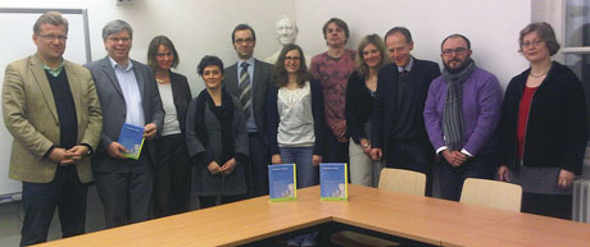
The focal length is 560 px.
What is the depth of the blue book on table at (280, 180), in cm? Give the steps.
Endpoints: (282, 163), (282, 201)
Real size ≈ 21.4 cm
Apparent size = 201 - 163 = 38 px
Depth = focal length * real size / apparent size = 560 * 21.4 / 38 = 315.4 cm
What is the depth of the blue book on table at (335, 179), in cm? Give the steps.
Endpoints: (333, 162), (333, 200)
Real size ≈ 21.5 cm
Apparent size = 200 - 162 = 38 px
Depth = focal length * real size / apparent size = 560 * 21.5 / 38 = 316.8 cm
